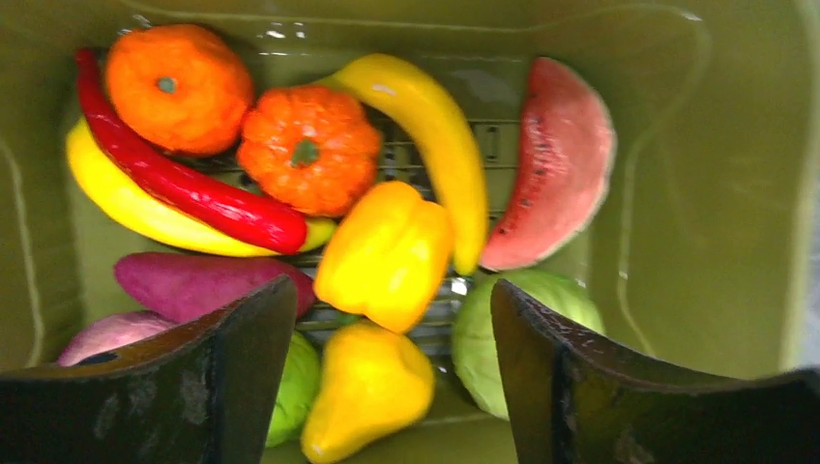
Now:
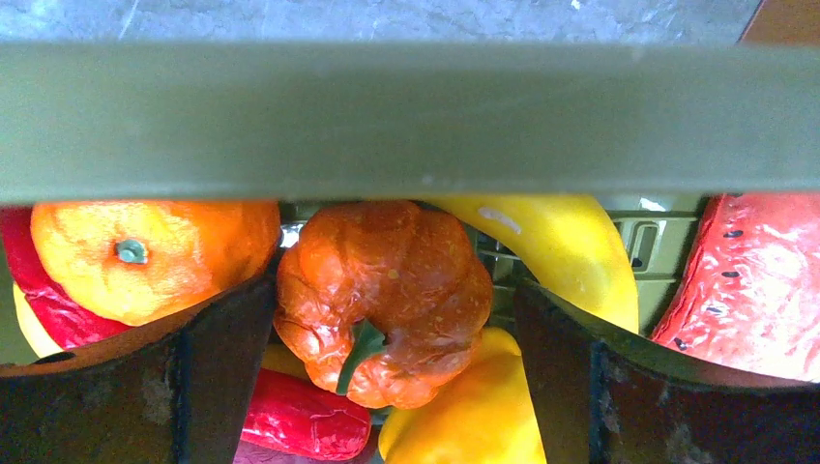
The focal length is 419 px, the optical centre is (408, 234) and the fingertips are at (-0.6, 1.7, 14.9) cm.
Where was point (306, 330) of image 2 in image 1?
[268, 146]
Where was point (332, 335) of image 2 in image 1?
[282, 151]
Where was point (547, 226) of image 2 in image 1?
[414, 92]
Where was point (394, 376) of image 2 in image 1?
[321, 176]
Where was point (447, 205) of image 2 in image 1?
[355, 84]
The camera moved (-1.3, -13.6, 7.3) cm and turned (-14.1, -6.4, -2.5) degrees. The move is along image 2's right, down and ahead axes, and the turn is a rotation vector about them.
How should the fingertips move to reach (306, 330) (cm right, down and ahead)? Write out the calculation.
Same point in image 1: (268, 146)
Lens distortion: small
Corrected for the turn = (268, 146) rotated by (14.1, 6.4, 2.5) degrees = (315, 29)
Shift in y = 29 - 330 = -301 px
Pixels from centre = 29 - 234 = -205 px
Depth = (focal length × move down - pixels from centre × move ahead) / shift = (419 × (-13.6) - (-205) × 7.3) / (-301) = (-5698.4 - (-1496.5)) / (-301) = -4201.9 / (-301) = 14.0 cm
Right of the camera = (x - centre x) × depth / focal length = (306 - 408) × 14.0 / 419 = -3.4 cm
Down from the camera = (y - centre y) × depth / focal length = (330 - 234) × 14.0 / 419 = 3.2 cm
Offset = (right, down, depth) - fingertips = (-3.4, 3.2, 14.0) - (-0.6, 1.7, 14.9) = (-2.8, 1.5, -0.9) cm
Would closing now pinch that exact spot? maybe
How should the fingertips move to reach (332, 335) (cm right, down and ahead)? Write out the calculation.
Same point in image 1: (282, 151)
Lens distortion: small
Corrected for the turn = (282, 151) rotated by (14.1, 6.4, 2.5) degrees = (330, 35)
Shift in y = 35 - 335 = -300 px
Pixels from centre = 35 - 234 = -199 px
Depth = (focal length × move down - pixels from centre × move ahead) / shift = (419 × (-13.6) - (-199) × 7.3) / (-300) = (-5698.4 - (-1452.7)) / (-300) = -4245.7 / (-300) = 14.2 cm
Right of the camera = (x - centre x) × depth / focal length = (332 - 408) × 14.2 / 419 = -2.6 cm
Down from the camera = (y - centre y) × depth / focal length = (335 - 234) × 14.2 / 419 = 3.4 cm
Offset = (right, down, depth) - fingertips = (-2.6, 3.4, 14.2) - (-0.6, 1.7, 14.9) = (-2.0, 1.7, -0.7) cm
Would closing now pinch that exact spot? yes
